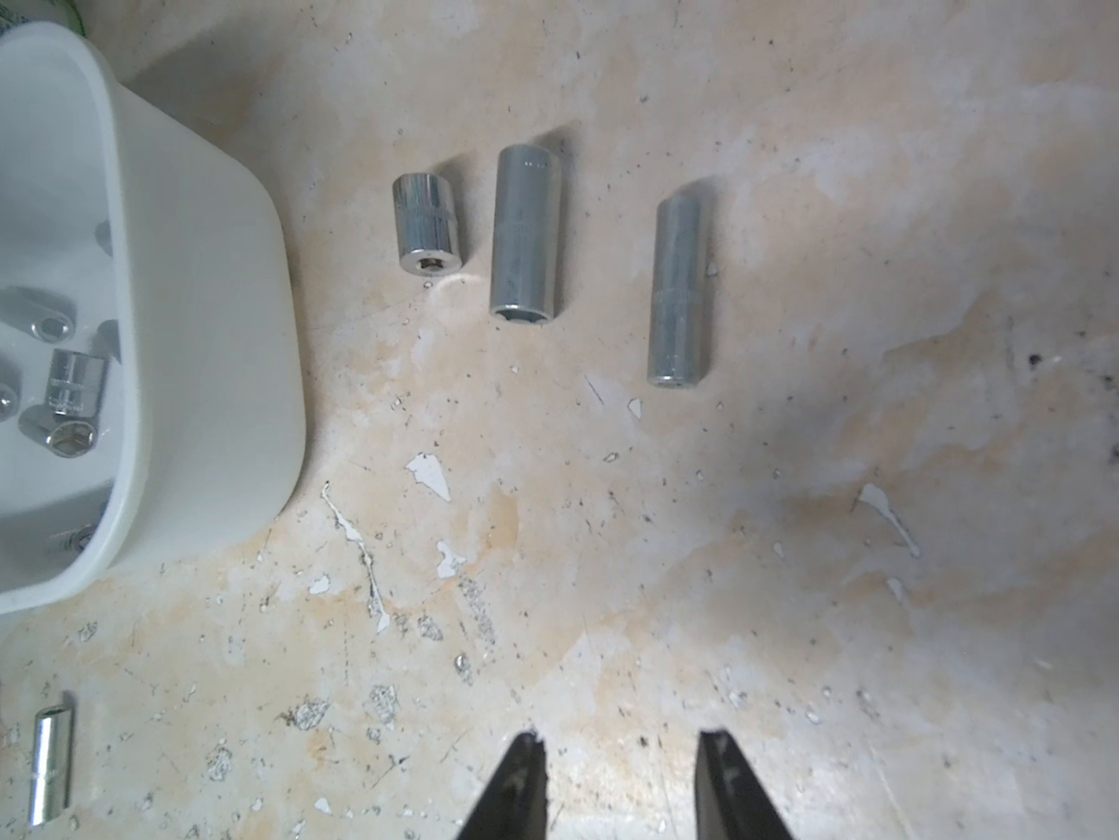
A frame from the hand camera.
In this image, the depth of the stubby chrome socket near (x=56, y=719) is roughly 247 millimetres.
Edge to edge, the short socket near (x=422, y=191) spans 19 millimetres.
The short socket near (x=422, y=191) sits 169 millimetres from the camera.
From where the picture was taken, the taller socket near (x=527, y=204) is about 157 millimetres away.
